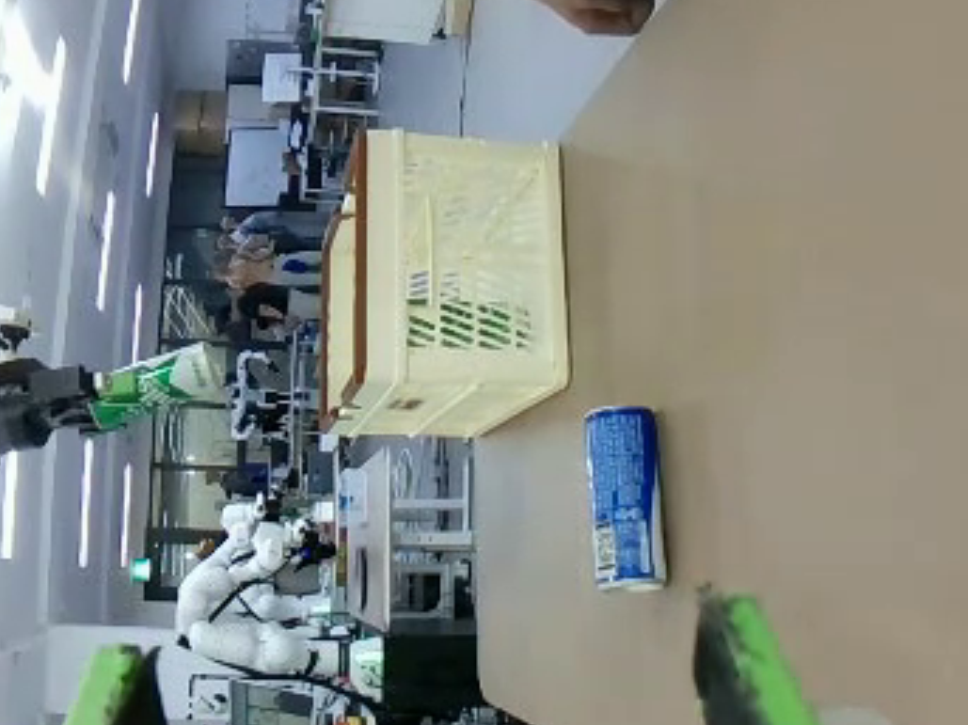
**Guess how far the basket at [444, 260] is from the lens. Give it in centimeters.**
95.1 cm

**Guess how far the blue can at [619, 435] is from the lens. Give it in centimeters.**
74.1 cm

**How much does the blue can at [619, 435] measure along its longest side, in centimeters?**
13.3 cm

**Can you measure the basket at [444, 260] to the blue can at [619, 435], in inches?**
11.4 in

